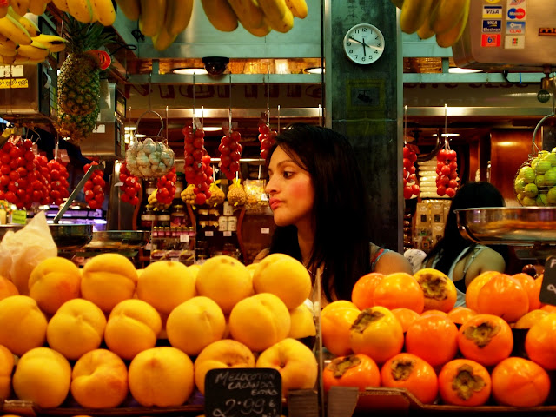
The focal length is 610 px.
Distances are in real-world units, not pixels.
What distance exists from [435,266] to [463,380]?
2336mm

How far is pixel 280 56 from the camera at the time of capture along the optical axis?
6.17m

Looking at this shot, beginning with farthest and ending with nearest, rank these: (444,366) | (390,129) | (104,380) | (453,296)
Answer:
1. (390,129)
2. (453,296)
3. (444,366)
4. (104,380)

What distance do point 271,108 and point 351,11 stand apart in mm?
2918

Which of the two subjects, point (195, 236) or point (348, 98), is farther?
point (195, 236)

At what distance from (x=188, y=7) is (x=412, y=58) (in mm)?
4658

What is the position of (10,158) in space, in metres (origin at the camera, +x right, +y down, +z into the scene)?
(-2.60, -0.49, 5.92)

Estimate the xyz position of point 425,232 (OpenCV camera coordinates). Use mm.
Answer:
(2242, 364, 9250)

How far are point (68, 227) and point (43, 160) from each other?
4.19 meters

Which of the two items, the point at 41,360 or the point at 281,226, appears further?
the point at 281,226

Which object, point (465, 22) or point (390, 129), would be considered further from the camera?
point (390, 129)

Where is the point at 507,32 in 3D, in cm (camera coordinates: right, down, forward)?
(94, -72, 249)

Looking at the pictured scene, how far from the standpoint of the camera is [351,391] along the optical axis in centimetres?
102

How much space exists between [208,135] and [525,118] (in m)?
4.33

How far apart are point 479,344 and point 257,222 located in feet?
25.3

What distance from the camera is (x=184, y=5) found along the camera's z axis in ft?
6.35

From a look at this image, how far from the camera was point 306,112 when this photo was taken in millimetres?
6656

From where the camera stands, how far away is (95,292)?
1.17 meters

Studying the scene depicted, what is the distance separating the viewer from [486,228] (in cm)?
187

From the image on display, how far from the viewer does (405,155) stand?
268 inches

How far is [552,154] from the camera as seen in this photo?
12.2 feet

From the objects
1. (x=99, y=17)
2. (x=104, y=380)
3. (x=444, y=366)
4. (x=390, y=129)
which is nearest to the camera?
(x=104, y=380)

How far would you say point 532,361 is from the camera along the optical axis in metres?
1.21
